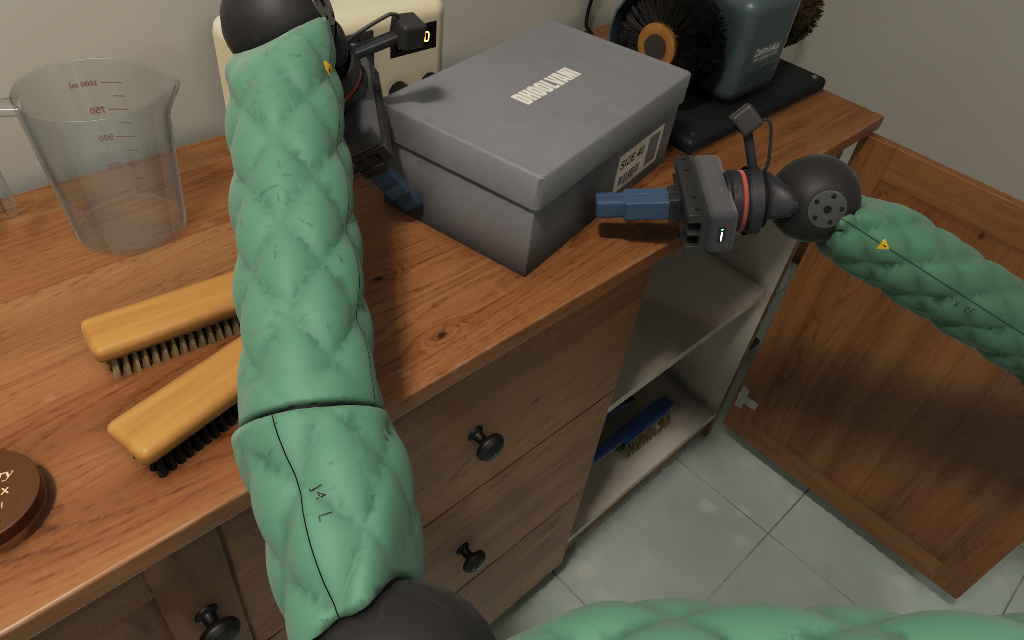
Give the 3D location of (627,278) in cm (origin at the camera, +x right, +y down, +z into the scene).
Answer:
(12.3, -4.4, 76.9)

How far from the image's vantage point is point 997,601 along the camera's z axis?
4.628ft

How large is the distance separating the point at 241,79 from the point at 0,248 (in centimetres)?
34.2

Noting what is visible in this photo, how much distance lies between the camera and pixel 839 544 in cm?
146.7

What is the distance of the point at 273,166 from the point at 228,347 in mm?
165

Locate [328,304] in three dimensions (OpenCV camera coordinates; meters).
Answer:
(-0.114, -0.010, 0.449)

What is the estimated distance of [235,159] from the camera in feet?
1.63

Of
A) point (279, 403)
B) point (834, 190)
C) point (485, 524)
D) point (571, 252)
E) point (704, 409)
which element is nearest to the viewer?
point (279, 403)

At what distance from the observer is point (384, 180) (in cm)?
69.4

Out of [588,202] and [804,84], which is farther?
[804,84]

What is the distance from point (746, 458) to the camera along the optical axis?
5.259 feet

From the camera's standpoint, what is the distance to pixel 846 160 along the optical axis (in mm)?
1929

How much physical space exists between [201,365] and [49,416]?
0.391ft

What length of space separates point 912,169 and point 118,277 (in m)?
1.05

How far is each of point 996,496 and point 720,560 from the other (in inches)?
19.07

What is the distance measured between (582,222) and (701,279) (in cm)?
63.0

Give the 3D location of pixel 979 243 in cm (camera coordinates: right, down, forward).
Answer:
(67.6, -11.1, 104.3)

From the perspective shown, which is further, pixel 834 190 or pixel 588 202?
pixel 588 202

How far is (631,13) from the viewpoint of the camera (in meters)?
0.93

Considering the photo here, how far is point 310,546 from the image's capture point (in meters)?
0.38

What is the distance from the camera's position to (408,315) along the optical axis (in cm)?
66.6

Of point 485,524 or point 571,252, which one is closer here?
point 571,252

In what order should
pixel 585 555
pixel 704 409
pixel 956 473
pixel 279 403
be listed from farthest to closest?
1. pixel 704 409
2. pixel 585 555
3. pixel 956 473
4. pixel 279 403
